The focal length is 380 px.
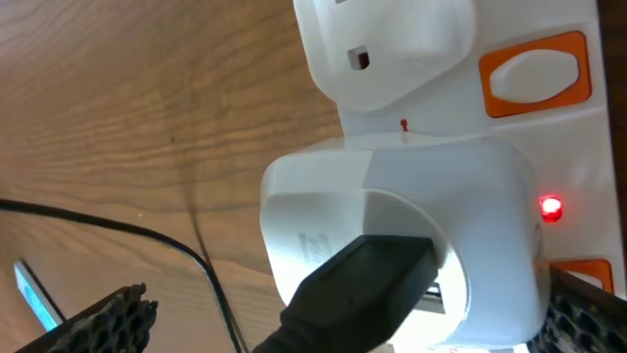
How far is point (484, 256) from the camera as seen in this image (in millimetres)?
69

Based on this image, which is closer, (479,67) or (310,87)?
(479,67)

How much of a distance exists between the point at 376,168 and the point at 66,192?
13.86 inches

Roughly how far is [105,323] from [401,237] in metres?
0.066

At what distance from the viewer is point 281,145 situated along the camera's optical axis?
0.169 metres

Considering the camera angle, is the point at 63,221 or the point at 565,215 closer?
the point at 565,215

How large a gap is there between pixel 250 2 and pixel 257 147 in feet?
0.206

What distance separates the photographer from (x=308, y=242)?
0.092 m

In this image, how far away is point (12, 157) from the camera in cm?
40.4

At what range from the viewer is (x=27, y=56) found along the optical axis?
302mm

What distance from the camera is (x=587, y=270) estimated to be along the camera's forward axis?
92 millimetres

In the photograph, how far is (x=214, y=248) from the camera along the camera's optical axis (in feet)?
0.742

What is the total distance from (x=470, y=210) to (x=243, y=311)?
7.47 inches

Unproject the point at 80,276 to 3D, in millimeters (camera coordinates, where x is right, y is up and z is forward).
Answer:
(-237, -102, 391)

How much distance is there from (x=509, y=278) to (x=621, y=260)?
4.4cm

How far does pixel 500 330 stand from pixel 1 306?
0.892 m

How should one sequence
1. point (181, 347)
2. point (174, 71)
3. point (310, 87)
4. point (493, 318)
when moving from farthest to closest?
1. point (181, 347)
2. point (174, 71)
3. point (310, 87)
4. point (493, 318)

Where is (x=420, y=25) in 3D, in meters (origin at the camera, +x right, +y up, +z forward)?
(0.026, 0.036, 0.089)

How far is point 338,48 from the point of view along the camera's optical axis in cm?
10.5

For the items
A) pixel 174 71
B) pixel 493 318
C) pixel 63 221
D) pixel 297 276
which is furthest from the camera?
pixel 63 221

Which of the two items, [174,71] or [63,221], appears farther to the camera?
[63,221]

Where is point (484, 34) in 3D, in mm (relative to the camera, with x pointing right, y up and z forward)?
(39, 32, 85)

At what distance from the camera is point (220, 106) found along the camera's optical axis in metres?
0.185
